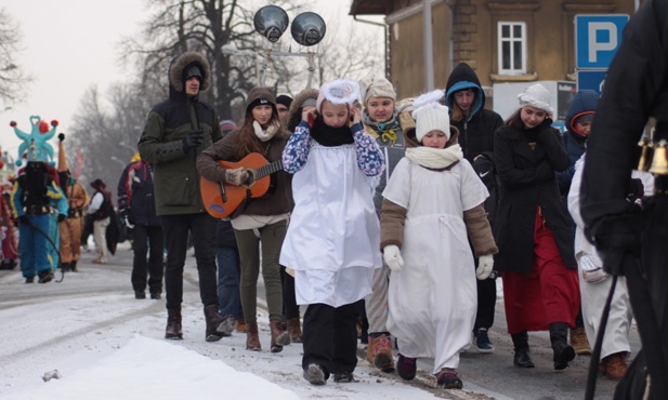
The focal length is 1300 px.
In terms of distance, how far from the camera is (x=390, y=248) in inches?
307

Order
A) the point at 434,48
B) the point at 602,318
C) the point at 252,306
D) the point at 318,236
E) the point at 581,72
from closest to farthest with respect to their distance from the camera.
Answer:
the point at 602,318, the point at 318,236, the point at 252,306, the point at 581,72, the point at 434,48

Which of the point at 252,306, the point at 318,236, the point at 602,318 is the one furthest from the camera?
the point at 252,306

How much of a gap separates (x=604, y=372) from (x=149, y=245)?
26.1 ft

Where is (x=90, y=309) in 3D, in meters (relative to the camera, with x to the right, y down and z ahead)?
(-2.43, 1.10, 12.96)

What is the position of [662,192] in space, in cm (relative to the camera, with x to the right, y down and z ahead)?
(99, -2, 390)

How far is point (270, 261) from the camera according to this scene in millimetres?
9523

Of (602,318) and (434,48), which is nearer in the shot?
(602,318)

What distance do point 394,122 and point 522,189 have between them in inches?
41.7

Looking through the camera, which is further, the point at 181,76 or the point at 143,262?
the point at 143,262

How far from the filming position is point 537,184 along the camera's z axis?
31.0ft

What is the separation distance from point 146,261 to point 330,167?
7414 mm

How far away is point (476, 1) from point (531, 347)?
1368 inches

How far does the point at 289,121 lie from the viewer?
9.45m

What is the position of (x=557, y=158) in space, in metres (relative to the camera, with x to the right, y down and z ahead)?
(1.60, -0.30, 9.31)

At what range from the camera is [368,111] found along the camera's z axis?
9.55 m

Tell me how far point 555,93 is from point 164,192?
2388 centimetres

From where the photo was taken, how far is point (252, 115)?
963 centimetres

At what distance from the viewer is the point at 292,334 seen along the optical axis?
10.4 meters

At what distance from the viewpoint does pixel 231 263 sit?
1097 centimetres

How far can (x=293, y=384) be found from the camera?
299 inches

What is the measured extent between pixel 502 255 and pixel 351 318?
182 cm

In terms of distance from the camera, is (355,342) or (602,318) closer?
(602,318)
